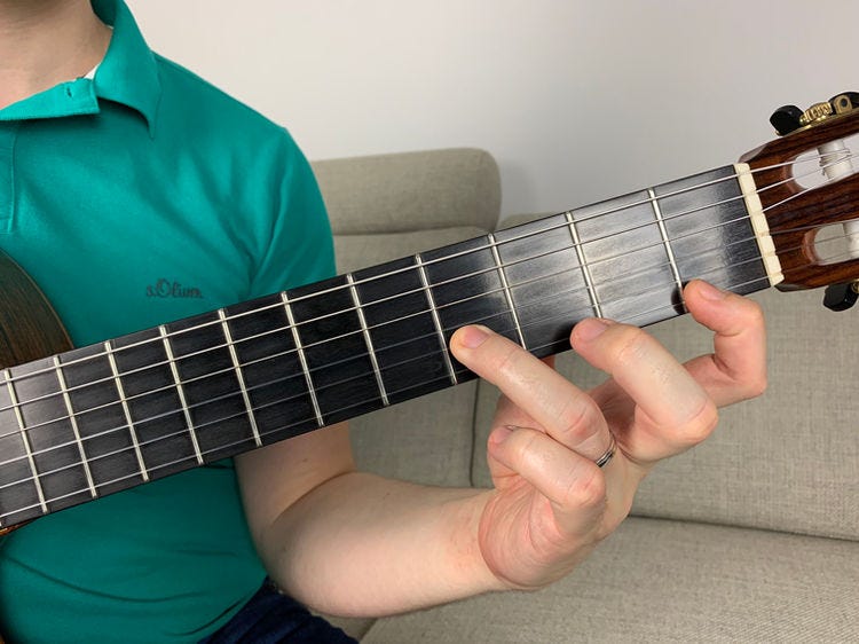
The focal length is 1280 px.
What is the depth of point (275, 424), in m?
0.526
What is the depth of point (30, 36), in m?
0.611
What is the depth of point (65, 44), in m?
0.625
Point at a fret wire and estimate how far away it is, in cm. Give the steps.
Pixel: (75, 426)
Endpoints: (55, 355), (94, 497)
Size in pixels = √((94 − 55)² + (497 − 355)²) = 147 px
Physical size ≈ 6.0 cm
Depth = focal length × physical size ÷ size in pixels = 1280 × 6.0 ÷ 147 = 52.2 cm
